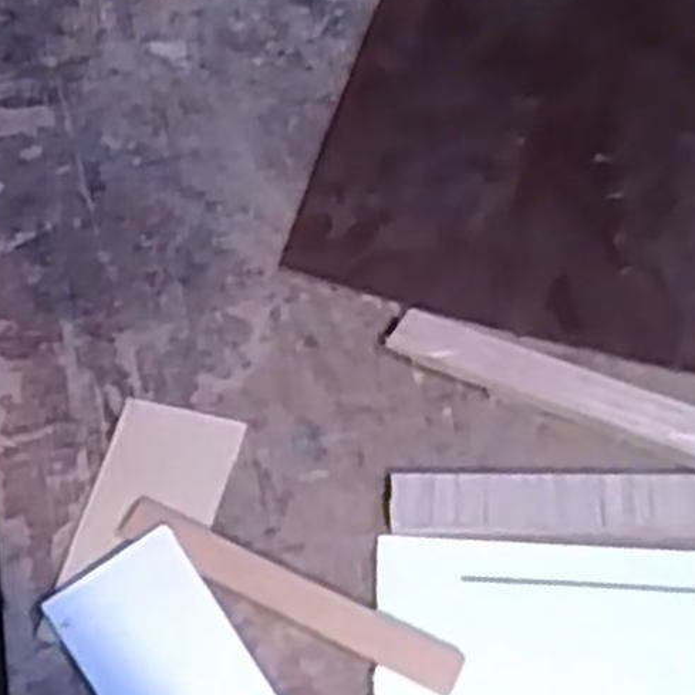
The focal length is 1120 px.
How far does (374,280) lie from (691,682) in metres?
0.291

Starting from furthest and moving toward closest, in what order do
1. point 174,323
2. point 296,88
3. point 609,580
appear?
point 296,88 → point 174,323 → point 609,580

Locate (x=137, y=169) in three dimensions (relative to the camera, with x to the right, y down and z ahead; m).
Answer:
(-0.134, -0.113, 0.733)

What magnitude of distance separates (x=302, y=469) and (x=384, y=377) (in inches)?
2.89

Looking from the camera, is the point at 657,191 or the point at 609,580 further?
the point at 657,191

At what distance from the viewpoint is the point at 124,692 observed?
0.561 metres

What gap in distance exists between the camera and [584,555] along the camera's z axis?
1.910ft

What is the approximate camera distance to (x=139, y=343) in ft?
2.192

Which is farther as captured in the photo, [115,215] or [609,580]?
[115,215]

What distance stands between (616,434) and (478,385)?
0.081 m

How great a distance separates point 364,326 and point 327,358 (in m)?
0.030

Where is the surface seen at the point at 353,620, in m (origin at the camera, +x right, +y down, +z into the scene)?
(0.003, 0.140, 0.570)

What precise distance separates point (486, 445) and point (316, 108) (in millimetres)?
261

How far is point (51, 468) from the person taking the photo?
63.1 centimetres

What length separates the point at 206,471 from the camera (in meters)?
0.620

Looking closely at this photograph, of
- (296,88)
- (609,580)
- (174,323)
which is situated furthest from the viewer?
(296,88)

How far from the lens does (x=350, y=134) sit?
720 millimetres

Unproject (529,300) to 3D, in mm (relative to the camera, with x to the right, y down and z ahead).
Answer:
(109, -28, 671)

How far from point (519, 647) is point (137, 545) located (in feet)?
0.672

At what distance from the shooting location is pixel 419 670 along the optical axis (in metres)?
0.559

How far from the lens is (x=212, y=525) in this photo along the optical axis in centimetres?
60.7

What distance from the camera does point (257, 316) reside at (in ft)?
2.206
